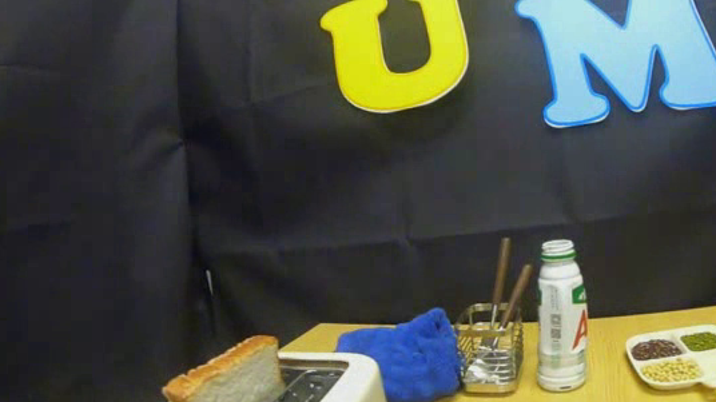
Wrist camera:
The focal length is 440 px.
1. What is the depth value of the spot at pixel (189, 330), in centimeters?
Approx. 99.2 cm
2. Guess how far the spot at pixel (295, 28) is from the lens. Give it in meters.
Approx. 0.898 m
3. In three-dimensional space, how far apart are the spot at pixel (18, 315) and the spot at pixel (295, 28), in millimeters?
Approx. 893 mm
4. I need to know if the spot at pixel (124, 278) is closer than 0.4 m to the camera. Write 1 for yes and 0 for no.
0
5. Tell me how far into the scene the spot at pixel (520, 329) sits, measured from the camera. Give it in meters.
Approx. 0.522 m
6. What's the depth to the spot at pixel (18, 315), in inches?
Approx. 24.7 in
